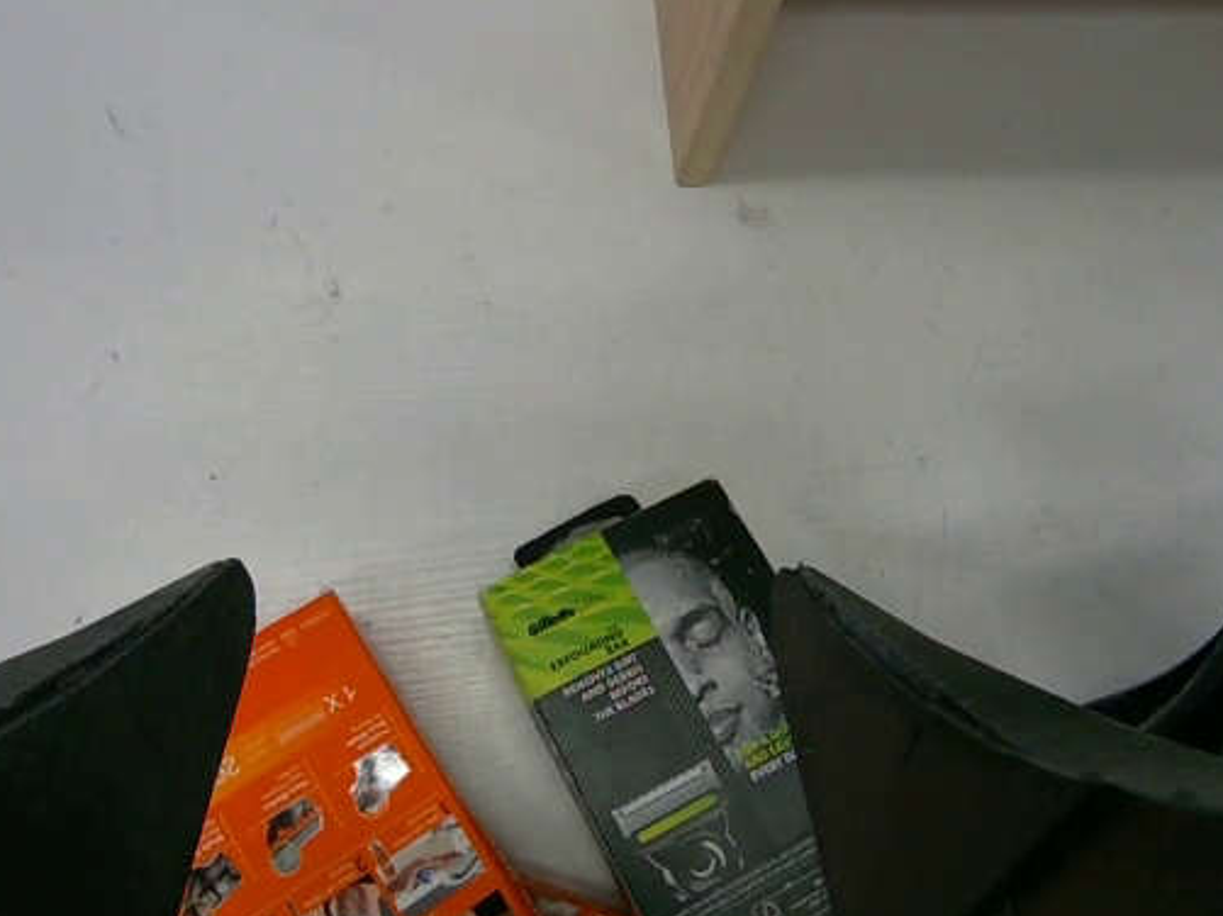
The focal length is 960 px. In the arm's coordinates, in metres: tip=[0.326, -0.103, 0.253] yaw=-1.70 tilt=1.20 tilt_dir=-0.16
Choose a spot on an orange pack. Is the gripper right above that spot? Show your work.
Orange pack: pixel (354, 912)
Where the gripper would land: (496, 702)
Error right in the picture ≈ -0.044 m
Error up in the picture ≈ -0.070 m
Picture right, in the arm's axes = (cos(yaw), sin(yaw)) = (cos(-1.70), sin(-1.70)) = (-0.129, -0.992)
Picture up, in the arm's axes = (-sin(yaw), cos(yaw)) = (0.992, -0.129)
Move = error right * picture right + error up * picture up = -0.044 * (-0.129, -0.992) + (-0.070) * (0.992, -0.129) = (-0.064, 0.053) m
Goal = tip + move = (0.326, -0.103) + (-0.064, 0.053) = (0.262, -0.050) m
Length of the move = sqrt((-0.064)^2 + 0.053^2) = 0.083 m
Lined up (within 0.02 m)? 0.083 >= 0.02, so no
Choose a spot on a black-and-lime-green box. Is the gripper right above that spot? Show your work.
Black-and-lime-green box: pixel (637, 629)
Where the gripper would land: (496, 702)
Error right in the picture ≈ 0.047 m
Error up in the picture ≈ 0.020 m
Picture right, in the arm's axes = (cos(yaw), sin(yaw)) = (cos(-1.70), sin(-1.70)) = (-0.129, -0.992)
Picture up, in the arm's axes = (-sin(yaw), cos(yaw)) = (0.992, -0.129)
Move = error right * picture right + error up * picture up = 0.047 * (-0.129, -0.992) + 0.020 * (0.992, -0.129) = (0.014, -0.049) m
Goal = tip + move = (0.326, -0.103) + (0.014, -0.049) = (0.340, -0.152) m
Length of the move = sqrt(0.014^2 + (-0.049)^2) = 0.051 m
Lined up (within 0.02 m)? 0.051 >= 0.02, so no
